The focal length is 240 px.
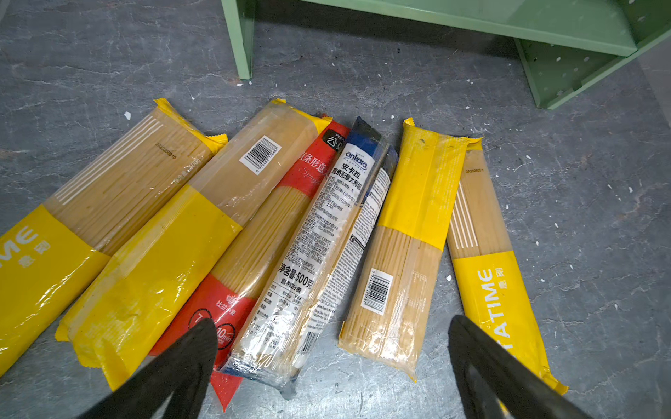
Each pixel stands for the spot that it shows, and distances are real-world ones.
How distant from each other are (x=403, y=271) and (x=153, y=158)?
28.2cm

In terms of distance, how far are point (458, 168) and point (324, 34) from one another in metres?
0.271

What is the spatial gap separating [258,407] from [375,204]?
0.722ft

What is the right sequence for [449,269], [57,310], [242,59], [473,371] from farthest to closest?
[449,269], [242,59], [57,310], [473,371]

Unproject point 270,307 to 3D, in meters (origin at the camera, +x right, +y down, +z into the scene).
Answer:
(-0.057, 0.080, 0.212)

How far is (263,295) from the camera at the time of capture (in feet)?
0.710

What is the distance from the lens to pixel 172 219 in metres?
0.220

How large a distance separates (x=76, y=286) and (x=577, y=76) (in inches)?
25.98

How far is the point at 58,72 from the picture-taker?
262 mm

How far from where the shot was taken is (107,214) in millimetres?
218

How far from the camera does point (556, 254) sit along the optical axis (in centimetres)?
34.7

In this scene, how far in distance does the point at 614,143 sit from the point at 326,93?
21.13 inches

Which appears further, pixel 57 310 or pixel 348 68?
pixel 348 68

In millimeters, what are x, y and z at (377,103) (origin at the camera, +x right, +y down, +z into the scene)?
(61, -146, 344)

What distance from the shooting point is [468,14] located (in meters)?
0.239

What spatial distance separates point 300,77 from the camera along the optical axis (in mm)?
327

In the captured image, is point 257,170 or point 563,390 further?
point 563,390

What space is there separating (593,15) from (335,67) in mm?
334

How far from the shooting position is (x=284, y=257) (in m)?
0.227

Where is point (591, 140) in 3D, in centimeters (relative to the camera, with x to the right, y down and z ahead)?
(45.8, -11.6, 42.4)

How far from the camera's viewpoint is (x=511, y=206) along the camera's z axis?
13.81 inches

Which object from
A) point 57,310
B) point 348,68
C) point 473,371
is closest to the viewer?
point 473,371
